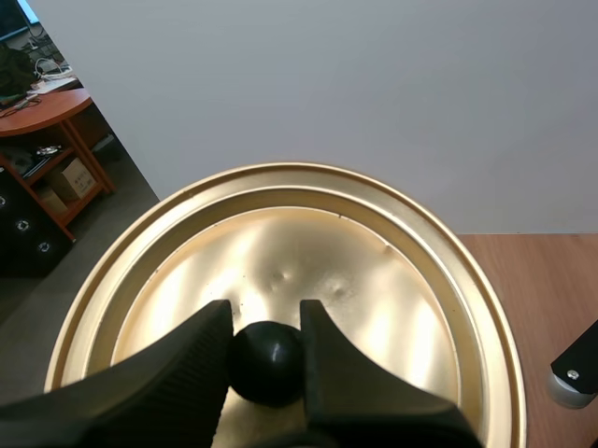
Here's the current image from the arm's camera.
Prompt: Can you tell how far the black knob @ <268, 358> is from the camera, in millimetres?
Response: 114 mm.

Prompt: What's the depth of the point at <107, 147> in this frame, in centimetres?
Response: It's about 319.6 cm away.

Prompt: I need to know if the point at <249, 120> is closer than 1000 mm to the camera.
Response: Yes.

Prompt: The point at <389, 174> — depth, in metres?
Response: Estimated at 0.529 m.

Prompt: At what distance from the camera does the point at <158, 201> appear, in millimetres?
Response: 2306 mm, roughly.

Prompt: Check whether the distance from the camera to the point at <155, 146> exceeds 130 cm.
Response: No.

